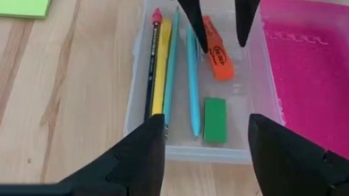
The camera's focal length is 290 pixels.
In the approach direction, what's the distance between the fingertips and the orange eraser seen at (217, 49)? Report lengths in mm. A rough figure will do. The approach depth from the fingertips to the orange eraser seen at (217, 49) is about 218 mm.
In the photo, does the orange eraser seen at (217, 49) appear to the left of the hand? Reply YES or NO. NO
